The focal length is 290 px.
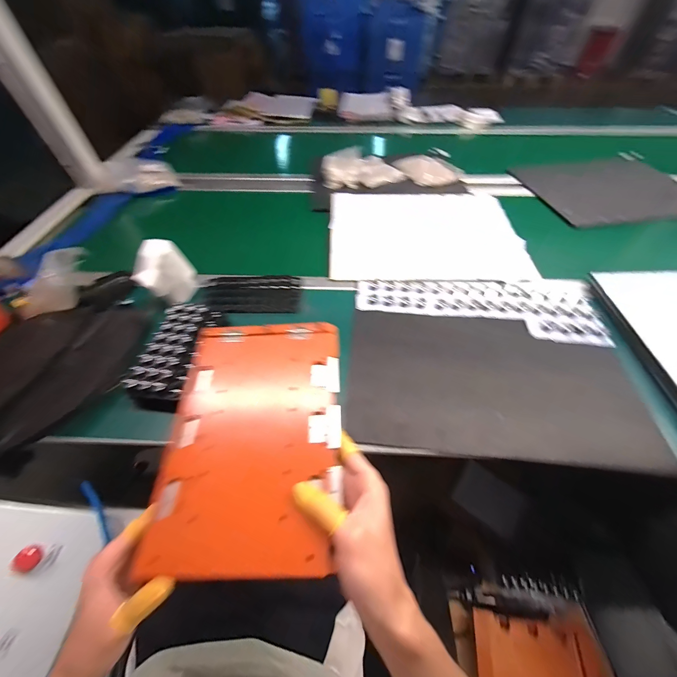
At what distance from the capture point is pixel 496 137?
1218mm

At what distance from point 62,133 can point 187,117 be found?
0.512m

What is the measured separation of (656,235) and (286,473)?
1327mm

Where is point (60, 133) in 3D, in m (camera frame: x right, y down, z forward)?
(-0.800, -0.590, 0.825)

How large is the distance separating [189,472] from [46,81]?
45.31 inches

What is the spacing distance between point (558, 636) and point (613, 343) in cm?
67.5

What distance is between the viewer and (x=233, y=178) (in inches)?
36.97

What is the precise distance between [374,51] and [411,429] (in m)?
2.589

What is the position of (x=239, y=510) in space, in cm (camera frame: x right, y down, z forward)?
(-8.8, 15.2, 25.5)

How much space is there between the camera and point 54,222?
2.671 feet

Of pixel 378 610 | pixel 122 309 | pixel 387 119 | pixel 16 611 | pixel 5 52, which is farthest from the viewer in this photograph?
pixel 387 119

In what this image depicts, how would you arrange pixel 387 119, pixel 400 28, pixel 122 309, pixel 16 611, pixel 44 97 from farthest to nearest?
pixel 400 28 → pixel 387 119 → pixel 44 97 → pixel 122 309 → pixel 16 611

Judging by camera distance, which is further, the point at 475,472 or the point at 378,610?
the point at 475,472

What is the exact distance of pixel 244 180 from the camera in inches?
36.85

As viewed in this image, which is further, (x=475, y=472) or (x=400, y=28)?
(x=400, y=28)

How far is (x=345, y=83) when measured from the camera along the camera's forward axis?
81.14 inches

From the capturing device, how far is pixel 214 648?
0.402 meters

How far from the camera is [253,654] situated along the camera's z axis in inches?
15.76

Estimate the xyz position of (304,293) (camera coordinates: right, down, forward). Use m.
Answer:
(-0.075, -0.099, 0.628)

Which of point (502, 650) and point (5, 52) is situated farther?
point (5, 52)

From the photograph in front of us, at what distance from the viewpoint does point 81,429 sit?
17.75 inches

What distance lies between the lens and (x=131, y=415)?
498 mm

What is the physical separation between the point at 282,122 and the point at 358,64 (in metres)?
1.227
